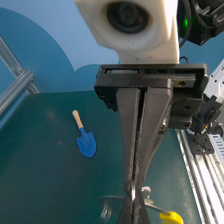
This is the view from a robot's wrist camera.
Input: Please compare the spot at pixel (x=76, y=162) and the spot at pixel (x=59, y=40) and say which is nearer to the camera.
Output: the spot at pixel (x=76, y=162)
Input: For this image, determine the depth of the blue toy shovel at (x=86, y=143).
Output: about 449 millimeters
Input: What's farther from the viewpoint: the spot at pixel (x=105, y=79) or the spot at pixel (x=26, y=124)?
Output: the spot at pixel (x=26, y=124)
